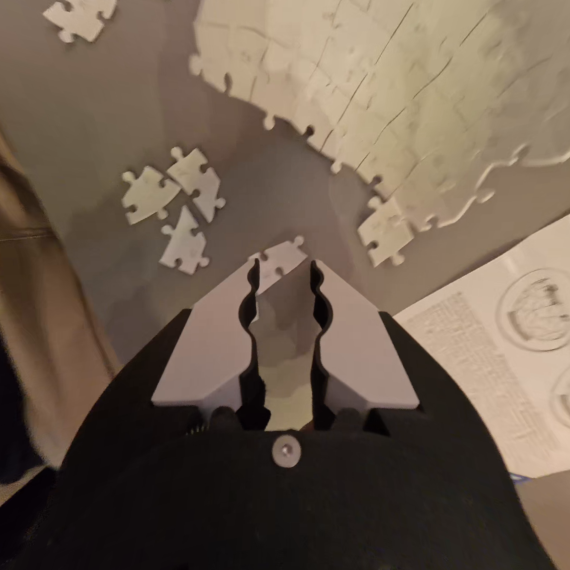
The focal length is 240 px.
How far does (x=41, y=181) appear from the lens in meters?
0.161

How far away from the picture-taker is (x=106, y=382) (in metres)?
0.206

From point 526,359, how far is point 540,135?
0.445 feet

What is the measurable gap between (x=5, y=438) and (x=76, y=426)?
4.5 centimetres

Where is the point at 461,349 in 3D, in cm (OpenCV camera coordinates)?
(11.6, 4.3, 15.8)

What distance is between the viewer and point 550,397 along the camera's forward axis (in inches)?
6.18

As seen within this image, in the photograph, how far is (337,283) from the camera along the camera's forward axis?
111mm

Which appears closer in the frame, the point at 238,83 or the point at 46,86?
the point at 238,83

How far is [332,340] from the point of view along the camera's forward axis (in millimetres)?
81

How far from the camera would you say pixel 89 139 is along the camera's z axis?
0.506 ft

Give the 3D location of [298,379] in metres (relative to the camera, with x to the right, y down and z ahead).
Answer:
(0.010, 0.068, 0.172)

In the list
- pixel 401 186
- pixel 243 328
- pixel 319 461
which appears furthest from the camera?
pixel 401 186

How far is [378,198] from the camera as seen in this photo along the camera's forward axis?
5.80 inches

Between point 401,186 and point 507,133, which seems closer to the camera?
point 507,133

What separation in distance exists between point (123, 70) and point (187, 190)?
7.7 centimetres

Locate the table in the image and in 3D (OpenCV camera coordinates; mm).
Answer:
[91,107], at (-120, -110, 150)

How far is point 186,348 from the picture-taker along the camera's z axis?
7.7cm

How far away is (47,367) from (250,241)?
19.2 centimetres
